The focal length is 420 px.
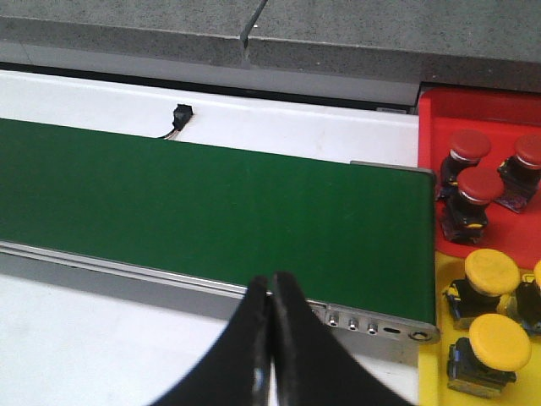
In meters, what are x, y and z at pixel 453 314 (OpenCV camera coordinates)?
(0.156, 0.101, 0.352)

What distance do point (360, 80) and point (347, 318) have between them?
33.6 cm

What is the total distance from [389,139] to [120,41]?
1.249 feet

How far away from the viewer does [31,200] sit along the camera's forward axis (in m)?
0.396

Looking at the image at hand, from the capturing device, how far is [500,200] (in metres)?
0.437

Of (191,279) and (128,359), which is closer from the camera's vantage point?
(191,279)

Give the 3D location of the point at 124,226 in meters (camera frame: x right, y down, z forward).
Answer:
(-0.126, 0.029, 0.368)

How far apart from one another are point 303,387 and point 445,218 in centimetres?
38.2

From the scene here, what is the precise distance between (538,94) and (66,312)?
56.3cm

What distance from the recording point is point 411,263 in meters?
0.328

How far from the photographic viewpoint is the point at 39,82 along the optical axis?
64.9cm

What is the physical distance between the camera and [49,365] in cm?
36.2

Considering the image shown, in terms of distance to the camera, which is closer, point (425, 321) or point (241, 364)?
point (241, 364)

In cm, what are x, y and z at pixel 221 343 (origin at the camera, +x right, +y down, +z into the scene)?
(-0.9, 2.9, 7.9)

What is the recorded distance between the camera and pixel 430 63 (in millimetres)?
483

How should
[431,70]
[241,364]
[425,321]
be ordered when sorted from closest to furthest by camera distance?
[241,364] → [425,321] → [431,70]

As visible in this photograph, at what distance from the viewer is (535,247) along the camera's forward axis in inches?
15.89

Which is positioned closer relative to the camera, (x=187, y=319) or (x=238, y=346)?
(x=238, y=346)

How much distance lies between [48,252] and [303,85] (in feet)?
1.218

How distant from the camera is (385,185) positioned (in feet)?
1.251

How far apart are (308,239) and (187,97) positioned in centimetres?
34.4

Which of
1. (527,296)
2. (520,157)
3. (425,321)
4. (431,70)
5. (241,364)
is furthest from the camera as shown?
(431,70)

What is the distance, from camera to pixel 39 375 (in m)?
0.356
